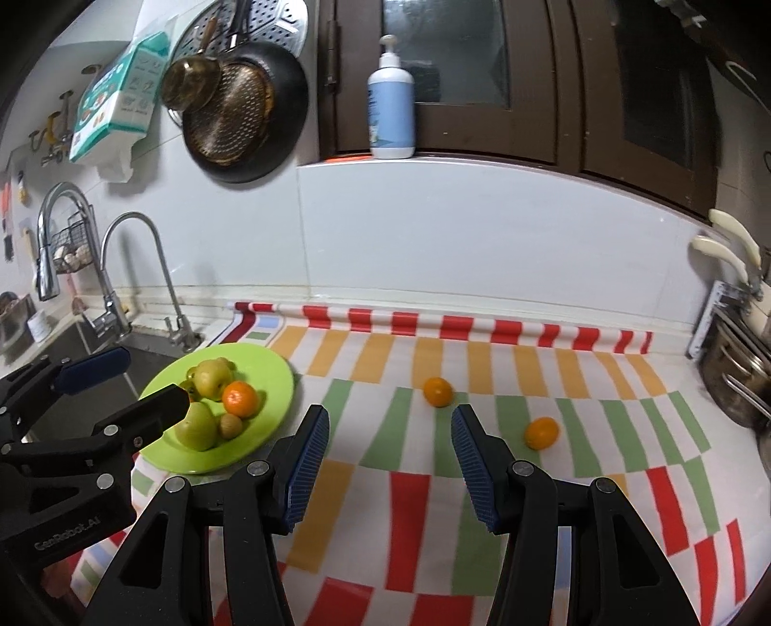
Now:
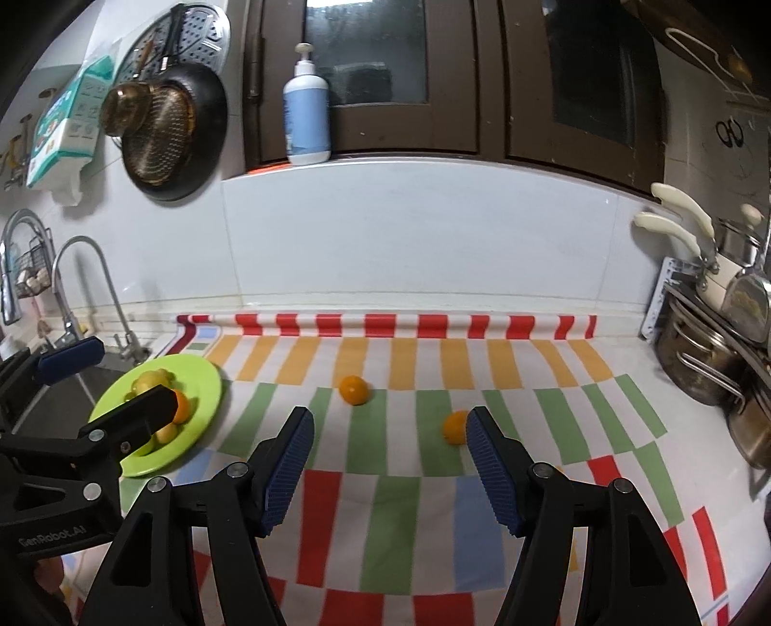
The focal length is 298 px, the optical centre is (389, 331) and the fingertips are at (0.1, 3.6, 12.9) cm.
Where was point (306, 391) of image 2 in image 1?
[385, 390]
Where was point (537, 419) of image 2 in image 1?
[603, 428]
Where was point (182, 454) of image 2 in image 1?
[248, 451]
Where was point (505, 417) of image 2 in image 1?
[577, 425]
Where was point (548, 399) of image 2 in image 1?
[612, 410]
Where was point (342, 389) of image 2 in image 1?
[426, 391]
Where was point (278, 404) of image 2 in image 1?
[356, 402]
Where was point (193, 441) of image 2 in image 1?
[264, 438]
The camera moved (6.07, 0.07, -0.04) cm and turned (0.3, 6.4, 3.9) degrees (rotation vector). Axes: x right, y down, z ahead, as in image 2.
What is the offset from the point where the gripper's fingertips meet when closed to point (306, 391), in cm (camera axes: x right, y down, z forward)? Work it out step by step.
In image 1: (385, 390)
Lens distortion: too large to triangulate
Estimated depth ≈ 34.0 cm
Right of the camera ≈ -9.9 cm
Down from the camera ≈ 7.1 cm
From the fingertips = (right, down, depth) - fingertips = (-9.9, 7.1, 34.0) - (0.1, 3.6, 12.9) = (-10.0, 3.5, 21.1) cm
Would closing now pinch that exact spot? no
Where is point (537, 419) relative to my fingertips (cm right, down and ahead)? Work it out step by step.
In image 1: (603, 428)
Lens distortion: too large to triangulate
Estimated depth ≈ 29.2 cm
Right of the camera ≈ 16.4 cm
Down from the camera ≈ 9.7 cm
From the fingertips = (right, down, depth) - fingertips = (16.4, 9.7, 29.2) - (0.1, 3.6, 12.9) = (16.3, 6.1, 16.3) cm
Would closing now pinch that exact spot? no
